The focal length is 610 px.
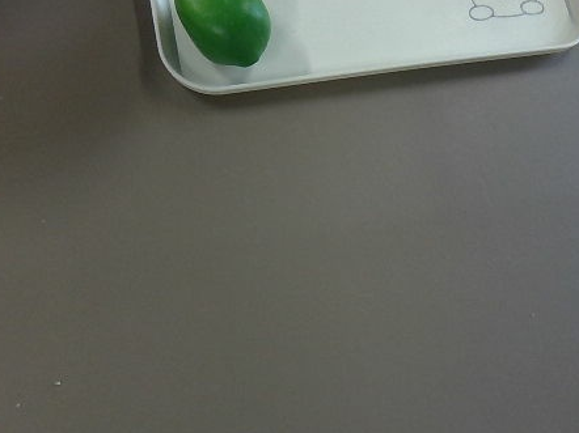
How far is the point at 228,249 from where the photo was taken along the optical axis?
1.205 ft

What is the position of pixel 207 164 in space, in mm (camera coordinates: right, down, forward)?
(-50, -32, 380)

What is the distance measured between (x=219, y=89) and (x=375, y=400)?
211mm

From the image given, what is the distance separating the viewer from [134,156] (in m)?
0.377

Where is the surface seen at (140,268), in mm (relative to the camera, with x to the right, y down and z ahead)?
(-85, 30, 359)

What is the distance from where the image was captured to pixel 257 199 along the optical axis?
37.7 cm

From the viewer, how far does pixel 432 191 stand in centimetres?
39.0

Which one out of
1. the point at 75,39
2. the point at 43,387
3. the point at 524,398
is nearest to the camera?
the point at 43,387

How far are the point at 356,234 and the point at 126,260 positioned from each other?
13.7cm

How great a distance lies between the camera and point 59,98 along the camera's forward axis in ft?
1.256

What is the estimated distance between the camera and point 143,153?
14.89 inches

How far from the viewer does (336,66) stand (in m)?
0.405

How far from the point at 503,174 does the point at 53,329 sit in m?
0.291

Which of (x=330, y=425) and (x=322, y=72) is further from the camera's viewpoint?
(x=322, y=72)

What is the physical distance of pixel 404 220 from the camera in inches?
15.06

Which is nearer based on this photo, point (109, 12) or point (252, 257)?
point (252, 257)

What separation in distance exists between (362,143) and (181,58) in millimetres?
127

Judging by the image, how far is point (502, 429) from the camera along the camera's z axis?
353mm

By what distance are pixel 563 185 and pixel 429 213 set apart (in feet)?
0.327

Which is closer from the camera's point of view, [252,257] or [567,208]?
[252,257]

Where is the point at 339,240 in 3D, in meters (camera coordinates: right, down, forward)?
(0.031, 0.015, 0.375)

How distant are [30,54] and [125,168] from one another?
0.308 ft

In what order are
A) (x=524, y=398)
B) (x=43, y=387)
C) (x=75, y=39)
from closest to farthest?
(x=43, y=387), (x=524, y=398), (x=75, y=39)
